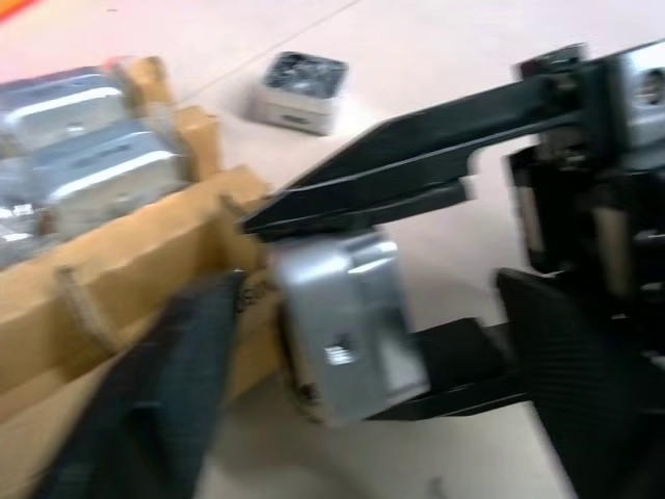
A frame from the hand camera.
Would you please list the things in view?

Black gripper parts, metallic grey boxy objects, a cardboard box, a pale surface

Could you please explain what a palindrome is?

A palindrome is a word or phrase that reads the same forwards and backwards, such as "level".

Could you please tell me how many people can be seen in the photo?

None

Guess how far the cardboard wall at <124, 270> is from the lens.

From the look of it, the cardboard wall at <124, 270> is 12.3 centimetres from the camera.

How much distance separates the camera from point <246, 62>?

Point <246, 62> is at a depth of 26.1 centimetres.

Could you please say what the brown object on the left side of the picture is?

An open cardboard box

